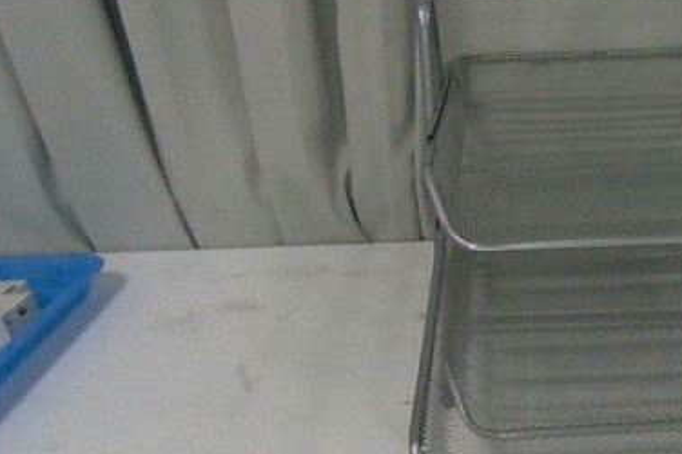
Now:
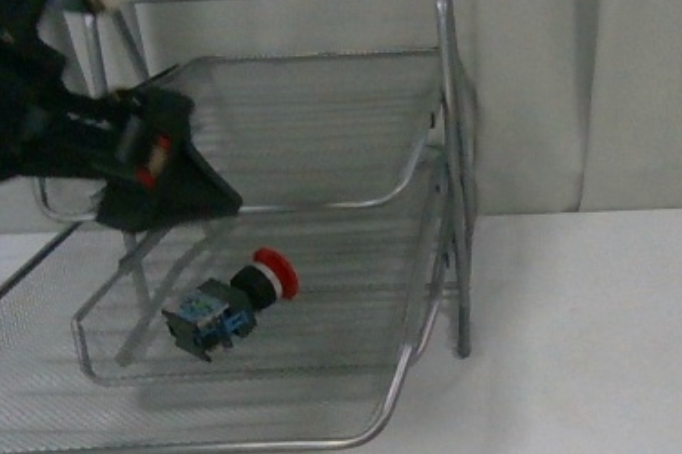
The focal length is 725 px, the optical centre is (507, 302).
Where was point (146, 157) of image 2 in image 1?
moved
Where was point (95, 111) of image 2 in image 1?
moved
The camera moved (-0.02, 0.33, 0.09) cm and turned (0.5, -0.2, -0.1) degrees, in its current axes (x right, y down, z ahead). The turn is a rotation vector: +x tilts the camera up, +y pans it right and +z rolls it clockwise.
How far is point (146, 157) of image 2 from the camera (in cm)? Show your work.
Same point in image 1: it moved, so can't triangulate
Estimated depth ≈ 33.0 cm
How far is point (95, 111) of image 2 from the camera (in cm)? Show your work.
Same point in image 1: it moved, so can't triangulate
Estimated depth ≈ 31.6 cm
